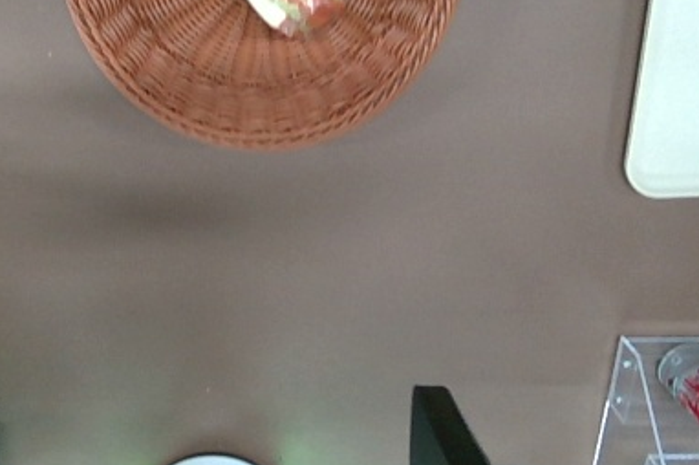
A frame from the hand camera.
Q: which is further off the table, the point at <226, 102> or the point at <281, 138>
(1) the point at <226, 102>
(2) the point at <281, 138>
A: 2
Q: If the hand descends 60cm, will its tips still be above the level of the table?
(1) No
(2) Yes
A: 1
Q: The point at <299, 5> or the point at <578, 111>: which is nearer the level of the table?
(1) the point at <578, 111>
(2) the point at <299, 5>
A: 1
